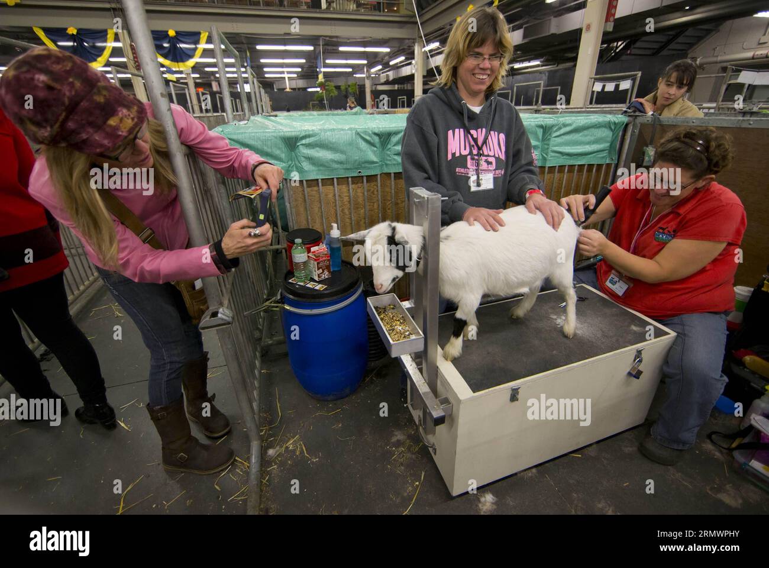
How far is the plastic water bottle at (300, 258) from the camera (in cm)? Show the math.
Opposite edges: (297, 238), (302, 283)
Physical span ≈ 29.3 cm
Apparent span = √((302 − 297)² + (283 − 238)²) = 45 px
Focal length ≈ 330 px
Depth = focal length × physical span ÷ apparent span = 330 × 29.3 ÷ 45 = 214.9 cm
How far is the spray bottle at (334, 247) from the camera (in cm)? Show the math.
Opposite edges: (332, 222), (336, 272)
Physical span ≈ 33.9 cm
Apparent span = √((336 − 332)² + (272 − 222)²) = 50 px
Depth = focal length × physical span ÷ apparent span = 330 × 33.9 ÷ 50 = 223.7 cm
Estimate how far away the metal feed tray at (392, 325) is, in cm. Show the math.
Opposite edges: (381, 295), (412, 354)
Physical span ≈ 27.3 cm
Apparent span = √((412 − 381)² + (354 − 295)²) = 67 px
Depth = focal length × physical span ÷ apparent span = 330 × 27.3 ÷ 67 = 134.5 cm
